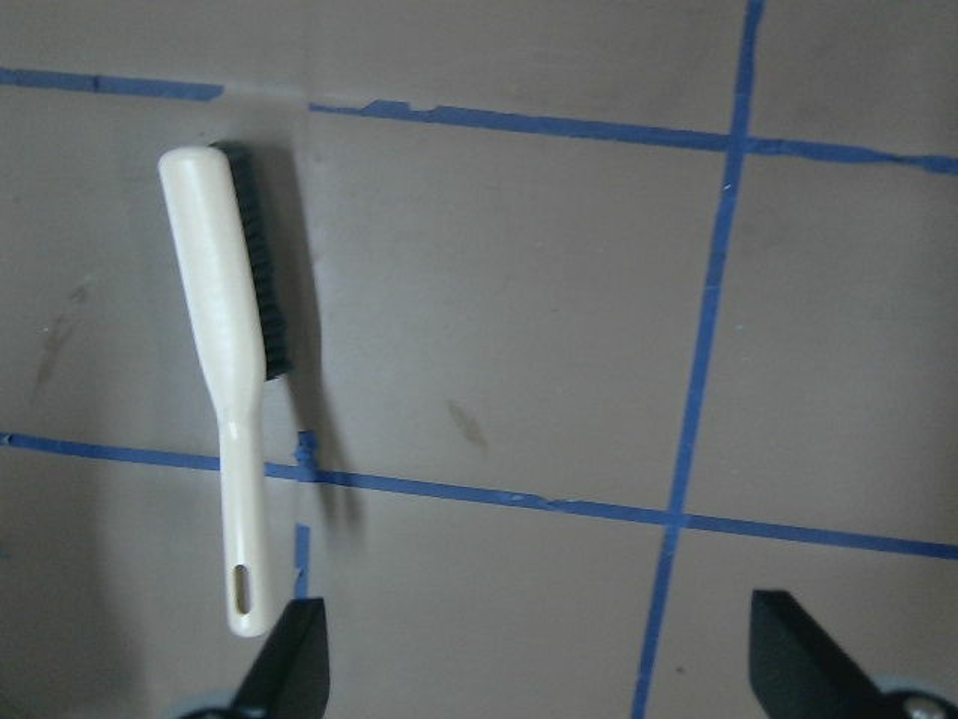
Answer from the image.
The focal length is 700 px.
| the brush handle at column 195, row 173 approach depth from fingertips | 8 inches. |
| the brush handle at column 195, row 173 L/R of the gripper | Left. |
| up-down alignment to the brush handle at column 195, row 173, tool frame | Up: 5 inches. |
